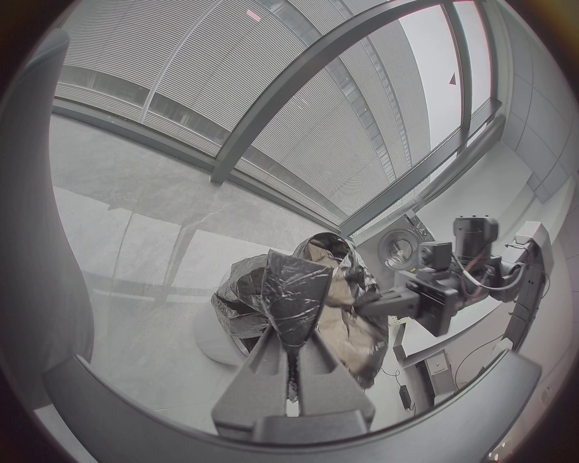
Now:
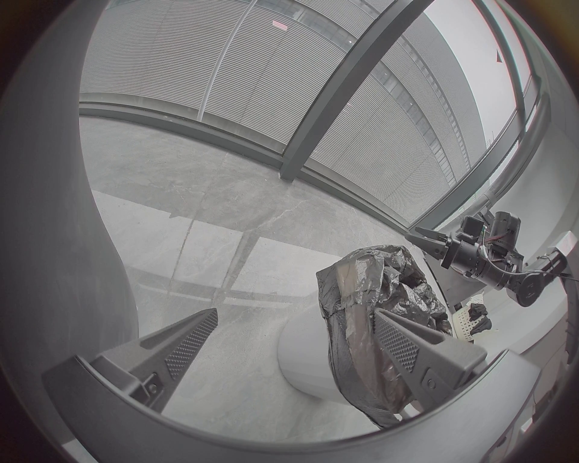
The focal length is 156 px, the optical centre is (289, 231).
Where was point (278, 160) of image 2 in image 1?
[209, 164]
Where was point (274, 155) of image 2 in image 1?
[207, 159]
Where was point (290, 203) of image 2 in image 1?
[215, 206]
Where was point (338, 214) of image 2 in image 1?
[264, 214]
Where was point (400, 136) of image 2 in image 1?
[329, 146]
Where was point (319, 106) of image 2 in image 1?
[250, 116]
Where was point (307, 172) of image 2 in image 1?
[237, 175]
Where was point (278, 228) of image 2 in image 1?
[201, 230]
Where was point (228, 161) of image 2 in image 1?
[162, 165]
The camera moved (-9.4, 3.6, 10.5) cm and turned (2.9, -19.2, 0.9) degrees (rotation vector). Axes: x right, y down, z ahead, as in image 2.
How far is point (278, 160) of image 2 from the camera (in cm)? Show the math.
Match in image 1: (209, 164)
Lens distortion: too large to triangulate
Depth ~ 67.5 cm
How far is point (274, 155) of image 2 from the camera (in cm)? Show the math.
Match in image 1: (207, 159)
Lens distortion: too large to triangulate
Depth ~ 68.1 cm
